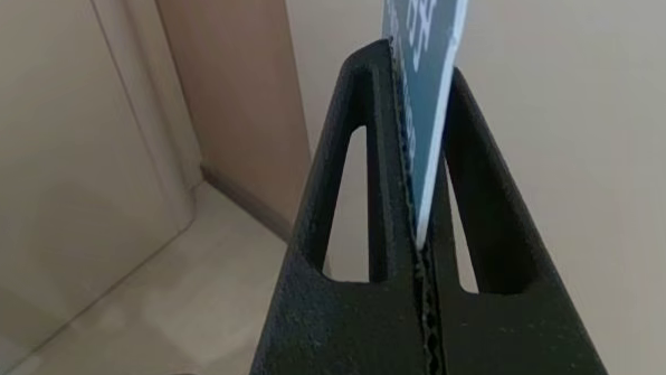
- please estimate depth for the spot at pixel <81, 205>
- The distance between the lens and the spot at pixel <81, 205> is 36.1in.
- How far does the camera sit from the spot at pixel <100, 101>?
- From the viewpoint of this photo, the spot at pixel <100, 101> is 34.0in away.
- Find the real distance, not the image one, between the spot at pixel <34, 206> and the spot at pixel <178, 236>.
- Measured in 3D, the distance from the spot at pixel <34, 206> to the spot at pixel <178, 236> is 10.2in.
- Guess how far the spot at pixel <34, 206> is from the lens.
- The spot at pixel <34, 206> sits 33.9in from the camera.
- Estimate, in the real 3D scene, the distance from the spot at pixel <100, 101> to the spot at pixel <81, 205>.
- The spot at pixel <100, 101> and the spot at pixel <81, 205> sit about 5.5in from each other.
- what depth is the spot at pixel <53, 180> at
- The spot at pixel <53, 180> sits 34.1in from the camera.
